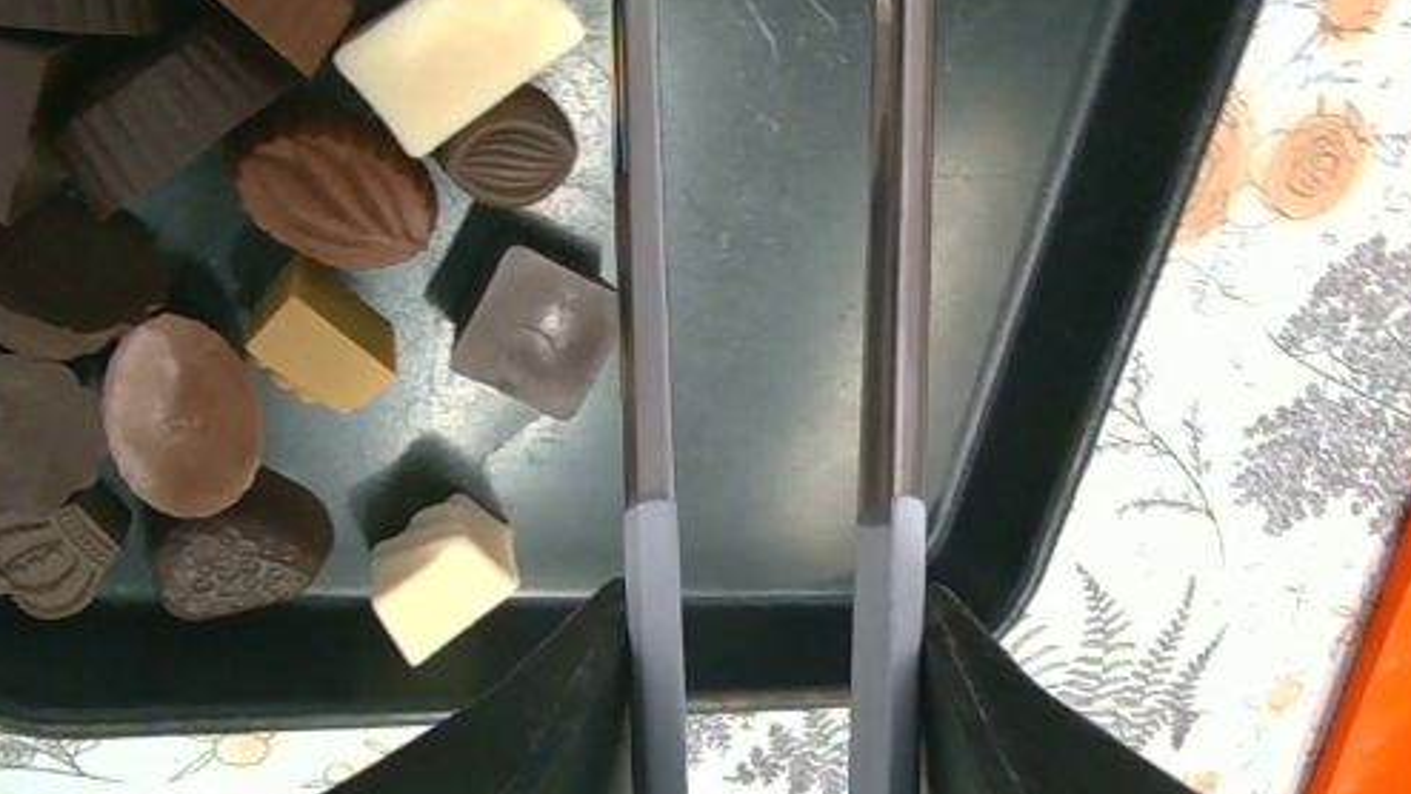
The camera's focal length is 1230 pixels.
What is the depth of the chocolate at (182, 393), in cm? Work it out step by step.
Real size ~ 3.6 cm
Edge pixels: (182, 318), (182, 515)
Size in pixels = 515 - 318 = 197 px
Distance from the camera = focal length * real size / size in pixels = 1230 * 3.6 / 197 = 22.5 cm
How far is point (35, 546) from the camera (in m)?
0.213
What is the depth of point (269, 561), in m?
0.231
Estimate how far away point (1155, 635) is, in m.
0.360
